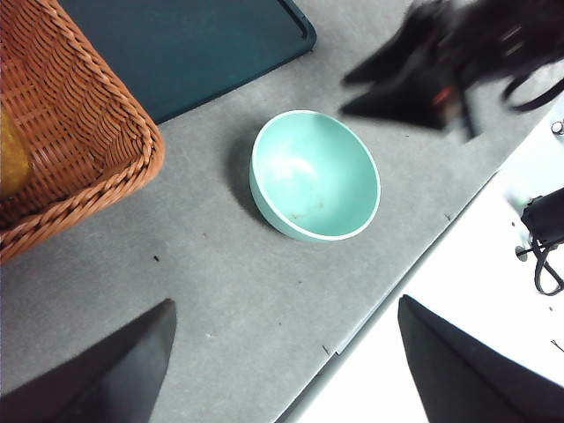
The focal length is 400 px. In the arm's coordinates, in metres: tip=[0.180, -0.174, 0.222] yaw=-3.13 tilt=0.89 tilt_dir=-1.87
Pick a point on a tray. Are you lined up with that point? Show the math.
Tray: at (195, 44)
Going straight down, the gripper lands at: (194, 373)
Error right in the image: about -0.032 m
Error up in the image: about 0.298 m
Image right, in the arm's axes = (cos(yaw), sin(yaw)) = (cos(-3.13), sin(-3.13)) = (-1.000, -0.012)
Image up, in the arm's axes = (-sin(yaw), cos(yaw)) = (0.012, -1.000)
Move = error right * image right + error up * image up = -0.032 * (-1.000, -0.012) + 0.298 * (0.012, -1.000) = (0.036, -0.298) m
Target = tip + move = (0.180, -0.174) + (0.036, -0.298) = (0.216, -0.472) m
Length of the move = sqrt(0.036^2 + (-0.298)^2) = 0.300 m
Lined up (within 0.02 m)? 0.300 >= 0.02, so no
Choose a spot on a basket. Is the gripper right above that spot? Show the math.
Basket: at (71, 133)
Going straight down, the gripper lands at: (194, 373)
Error right in the image: about -0.113 m
Error up in the image: about 0.167 m
Image right, in the arm's axes = (cos(yaw), sin(yaw)) = (cos(-3.13), sin(-3.13)) = (-1.000, -0.012)
Image up, in the arm's axes = (-sin(yaw), cos(yaw)) = (0.012, -1.000)
Move = error right * image right + error up * image up = -0.113 * (-1.000, -0.012) + 0.167 * (0.012, -1.000) = (0.115, -0.166) m
Target = tip + move = (0.180, -0.174) + (0.115, -0.166) = (0.295, -0.340) m
Length of the move = sqrt(0.115^2 + (-0.166)^2) = 0.202 m
Lined up (within 0.02 m)? 0.202 >= 0.02, so no
